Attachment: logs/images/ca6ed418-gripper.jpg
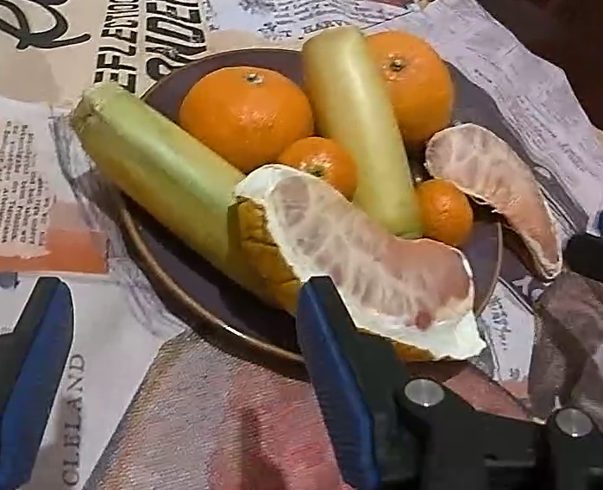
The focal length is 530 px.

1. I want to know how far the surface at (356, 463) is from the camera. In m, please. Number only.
0.080
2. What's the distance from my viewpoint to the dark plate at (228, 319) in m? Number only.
0.197
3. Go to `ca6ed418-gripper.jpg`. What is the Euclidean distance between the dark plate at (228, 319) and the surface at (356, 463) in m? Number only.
0.123
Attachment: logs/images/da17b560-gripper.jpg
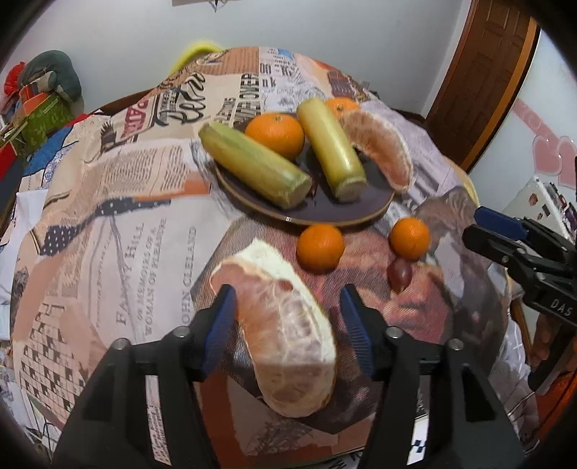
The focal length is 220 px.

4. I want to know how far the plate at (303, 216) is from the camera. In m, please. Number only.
0.180
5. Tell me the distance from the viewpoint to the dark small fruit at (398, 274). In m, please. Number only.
0.152
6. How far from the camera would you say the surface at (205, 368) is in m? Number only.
0.064
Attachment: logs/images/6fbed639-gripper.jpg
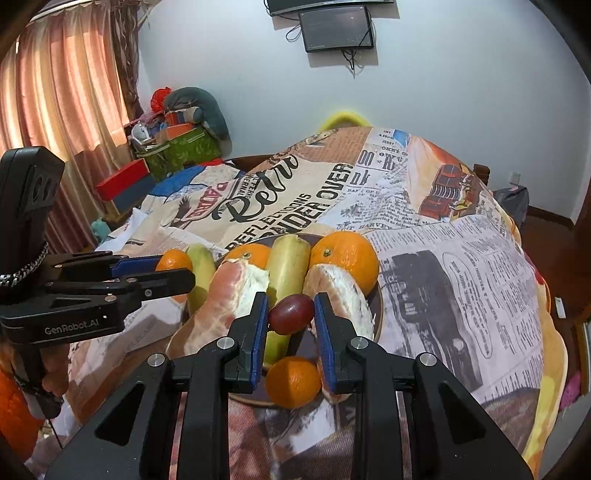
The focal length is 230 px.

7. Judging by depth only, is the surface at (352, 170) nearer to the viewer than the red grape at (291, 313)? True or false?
False.
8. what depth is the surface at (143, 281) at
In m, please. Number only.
0.122
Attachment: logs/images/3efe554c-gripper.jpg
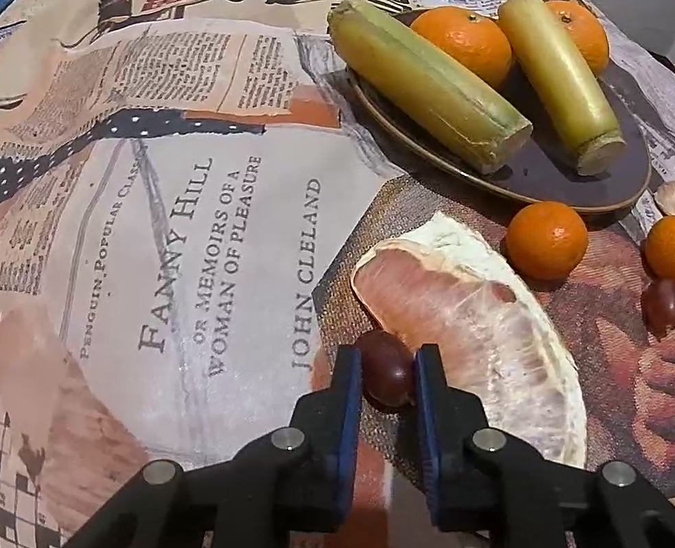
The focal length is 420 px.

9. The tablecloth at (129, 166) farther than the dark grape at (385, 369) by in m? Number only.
0.037
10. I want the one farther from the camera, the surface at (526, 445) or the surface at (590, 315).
surface at (590, 315)
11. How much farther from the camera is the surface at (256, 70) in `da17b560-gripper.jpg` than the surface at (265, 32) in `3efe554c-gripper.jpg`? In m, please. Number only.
0.213
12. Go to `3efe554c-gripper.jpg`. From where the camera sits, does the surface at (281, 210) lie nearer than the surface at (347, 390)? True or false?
False.
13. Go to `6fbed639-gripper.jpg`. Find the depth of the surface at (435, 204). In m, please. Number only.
0.318
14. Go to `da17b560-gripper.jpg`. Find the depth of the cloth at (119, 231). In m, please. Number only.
0.146
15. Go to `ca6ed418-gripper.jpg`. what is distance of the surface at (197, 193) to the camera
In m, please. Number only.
0.191
